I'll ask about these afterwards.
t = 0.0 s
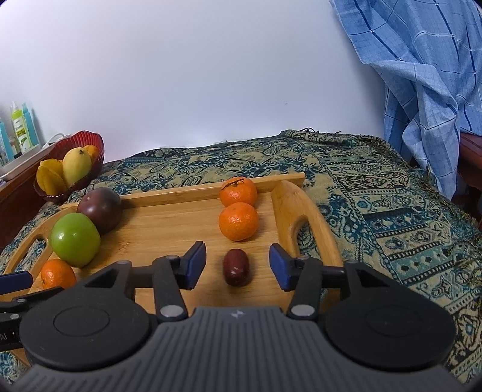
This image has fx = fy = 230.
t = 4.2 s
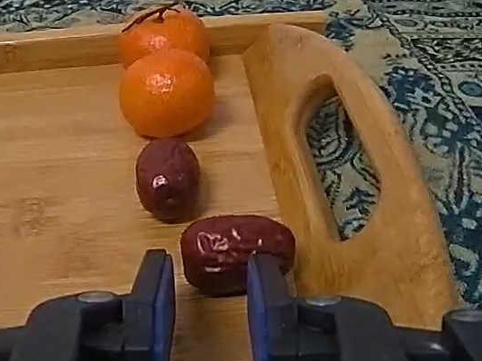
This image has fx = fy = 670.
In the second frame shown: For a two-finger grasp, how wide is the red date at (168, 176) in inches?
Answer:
In reality, the red date at (168, 176) is 0.8 inches wide.
